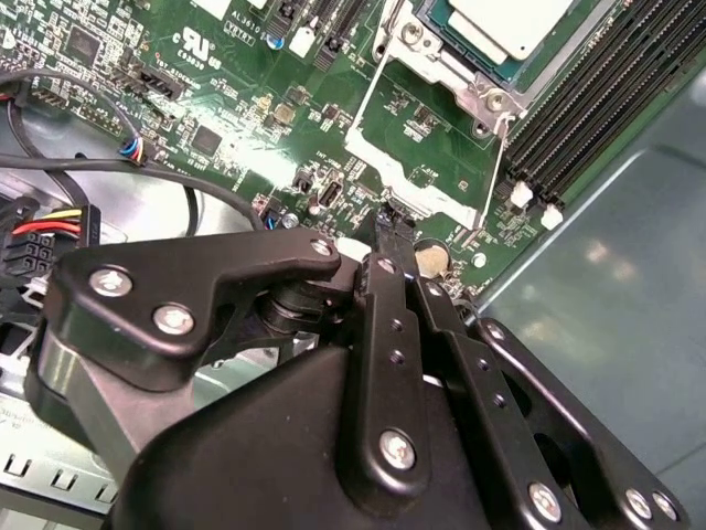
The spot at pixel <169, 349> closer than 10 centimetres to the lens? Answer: yes
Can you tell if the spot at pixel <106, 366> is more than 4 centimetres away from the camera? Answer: yes
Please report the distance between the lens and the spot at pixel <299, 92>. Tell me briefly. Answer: I'd say 19 centimetres.
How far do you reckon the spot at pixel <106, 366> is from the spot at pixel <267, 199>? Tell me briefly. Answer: About 15 centimetres, straight-line.
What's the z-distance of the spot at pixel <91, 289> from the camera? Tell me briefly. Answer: The camera is 7 centimetres from the spot at pixel <91, 289>.
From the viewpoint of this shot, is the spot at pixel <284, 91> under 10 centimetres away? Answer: no
